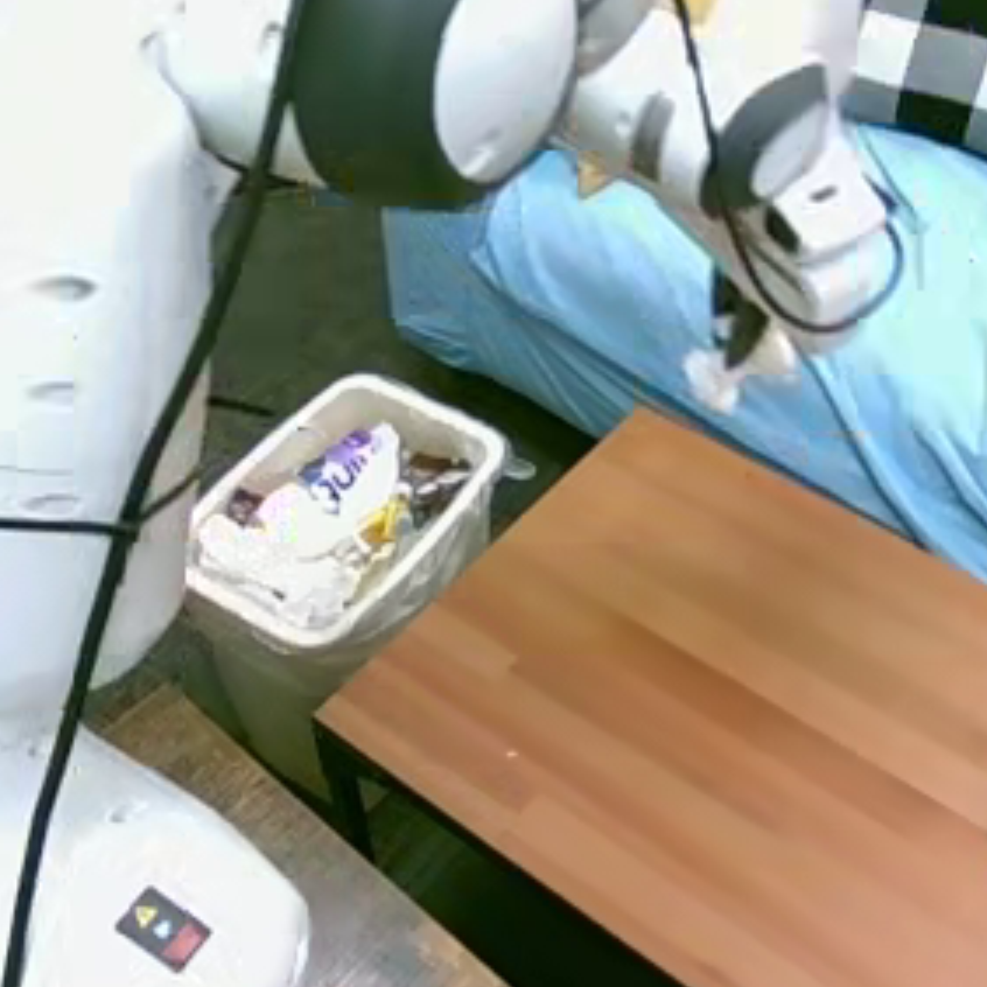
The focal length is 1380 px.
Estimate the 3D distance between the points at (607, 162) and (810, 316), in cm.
19.0
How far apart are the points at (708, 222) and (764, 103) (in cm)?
22.8
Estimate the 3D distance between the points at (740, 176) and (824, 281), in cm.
13.5
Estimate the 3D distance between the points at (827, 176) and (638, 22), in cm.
32.8
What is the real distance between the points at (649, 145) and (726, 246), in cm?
20.7
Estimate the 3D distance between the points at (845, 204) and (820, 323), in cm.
8.0
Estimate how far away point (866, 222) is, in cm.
85.1
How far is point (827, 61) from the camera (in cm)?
77.5
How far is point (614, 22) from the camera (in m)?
0.554
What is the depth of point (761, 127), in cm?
74.1
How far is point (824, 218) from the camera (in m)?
0.848
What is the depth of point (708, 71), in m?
0.747
